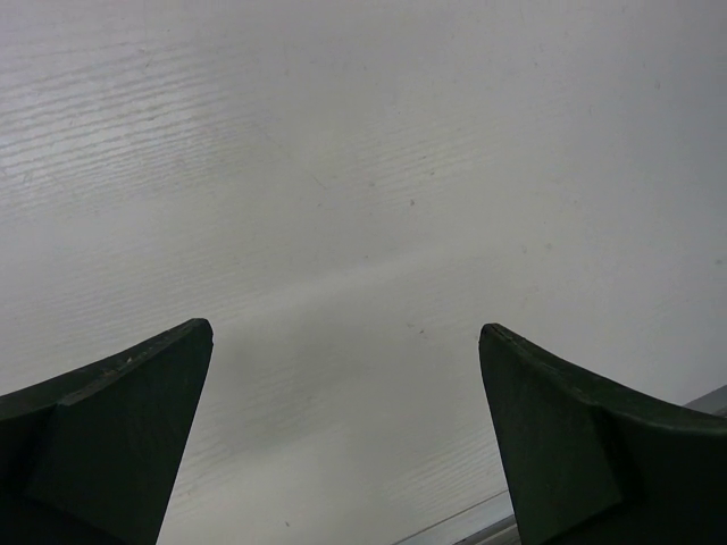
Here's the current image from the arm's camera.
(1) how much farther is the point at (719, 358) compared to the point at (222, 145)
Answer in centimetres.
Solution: 10.2 cm
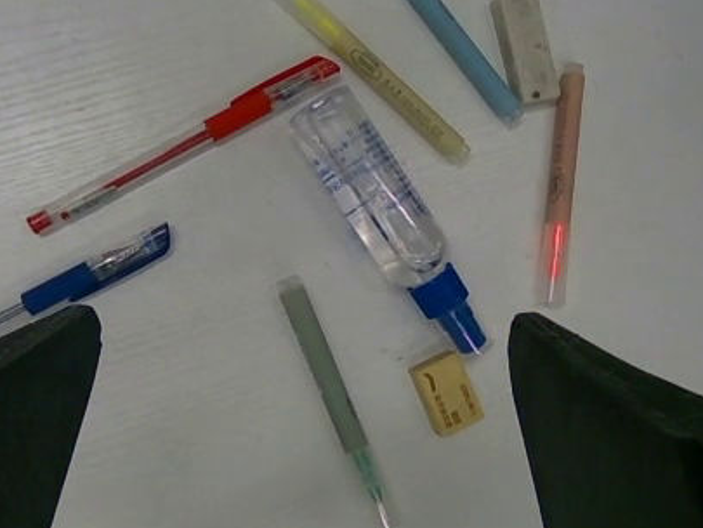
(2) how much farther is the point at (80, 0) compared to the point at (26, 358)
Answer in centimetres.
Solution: 17.0 cm
